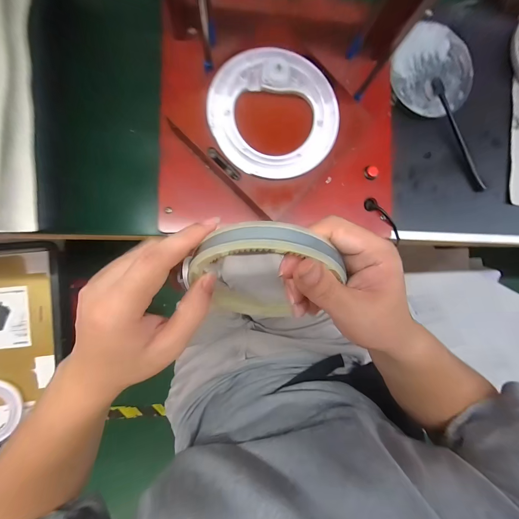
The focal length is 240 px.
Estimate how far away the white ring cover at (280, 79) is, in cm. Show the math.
Edges: (206, 113), (339, 113)
Actual size ≈ 13.9 cm
Size in the image = 339 − 206 = 133 px
Distance = focal length × actual size / size in the image = 240 × 13.9 / 133 = 25.1 cm
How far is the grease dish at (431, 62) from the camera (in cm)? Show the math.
Edges: (431, 21), (431, 118)
Actual size ≈ 14.0 cm
Size in the image = 118 − 21 = 97 px
Distance = focal length × actual size / size in the image = 240 × 14.0 / 97 = 34.6 cm
